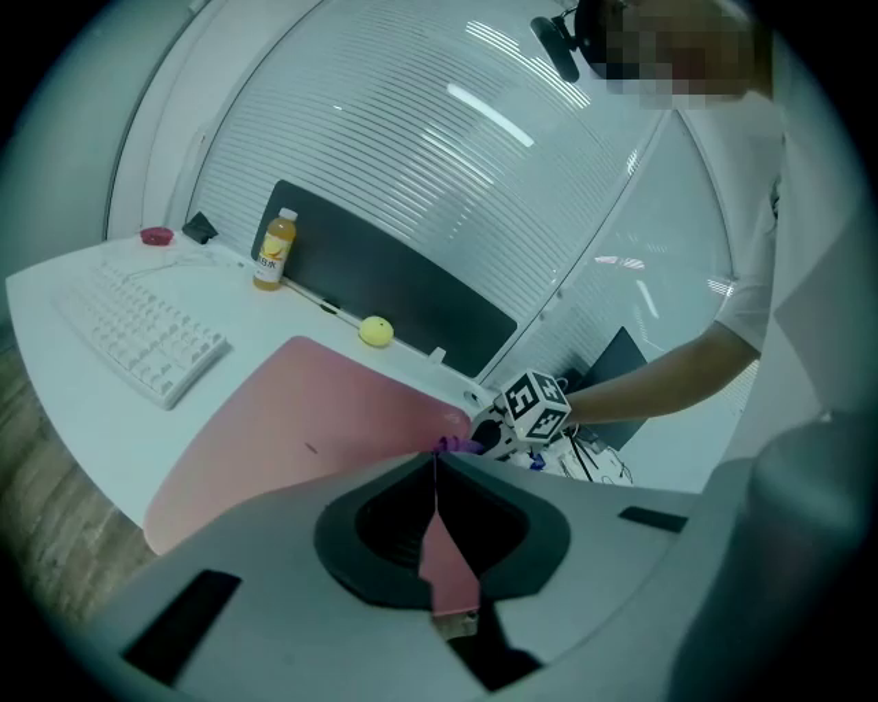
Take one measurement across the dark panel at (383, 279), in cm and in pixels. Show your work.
Physical span ~ 22.7 cm
Edges: (362, 317), (403, 243)
Span in the image = sqrt((403 - 362)**2 + (317 - 243)**2) = 85 px
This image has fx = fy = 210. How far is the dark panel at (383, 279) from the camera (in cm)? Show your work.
Distance from the camera = focal length * physical span / span in the image = 210 * 22.7 / 85 = 56.1 cm
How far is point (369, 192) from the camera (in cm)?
44.6
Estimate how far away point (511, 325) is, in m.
0.61
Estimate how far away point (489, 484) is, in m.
0.07
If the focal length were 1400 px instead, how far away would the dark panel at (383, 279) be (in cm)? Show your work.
Distance from the camera = focal length * physical span / span in the image = 1400 * 22.7 / 85 = 373.9 cm
